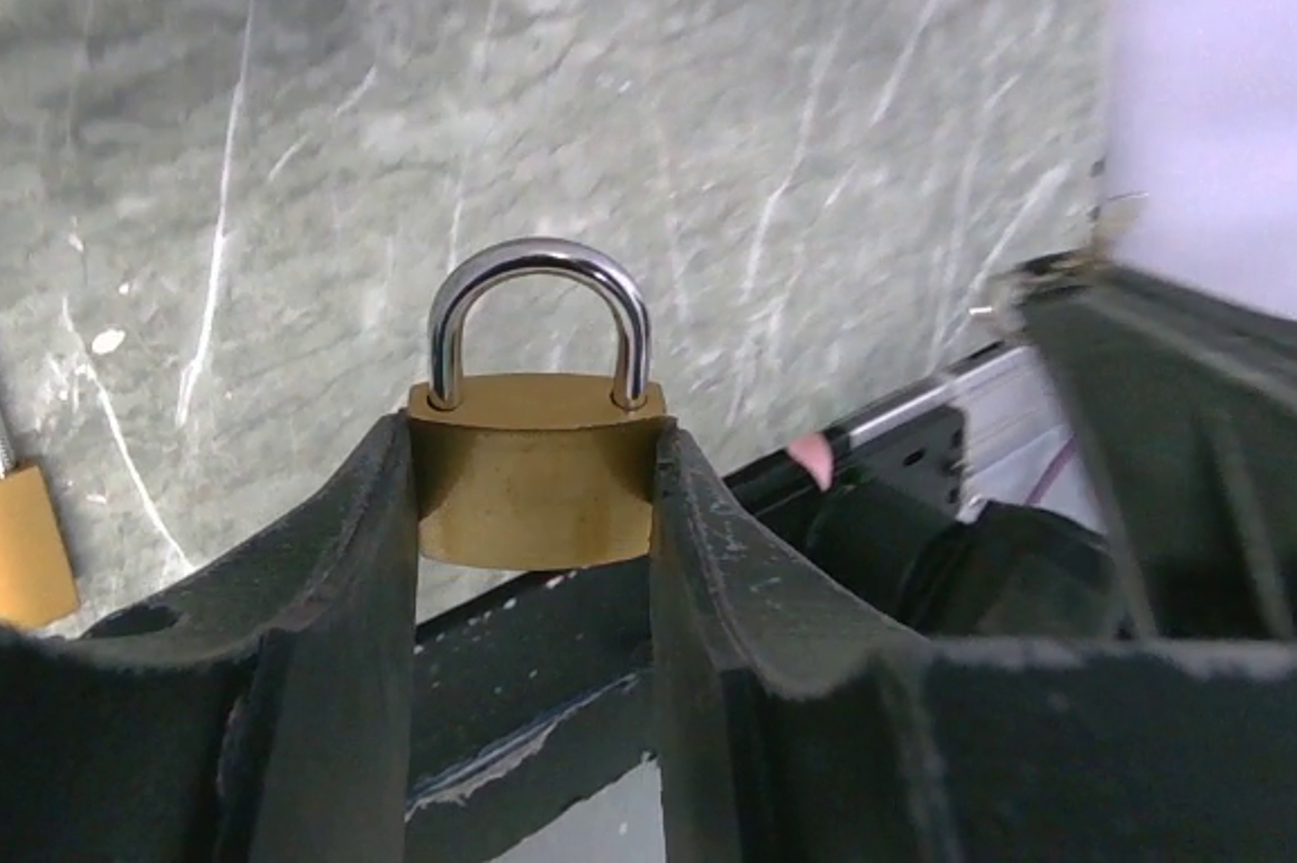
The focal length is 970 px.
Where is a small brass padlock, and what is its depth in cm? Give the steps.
Location: (533, 441)
Edge pixels: (410, 417), (658, 392)
Apparent span = √((658 - 410)² + (417 - 392)²) = 249 px
Actual span ≈ 3.5 cm
Depth = focal length × actual span / apparent span = 970 × 3.5 / 249 = 13.6 cm
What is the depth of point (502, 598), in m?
0.37
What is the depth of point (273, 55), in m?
0.28
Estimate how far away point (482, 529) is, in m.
0.14
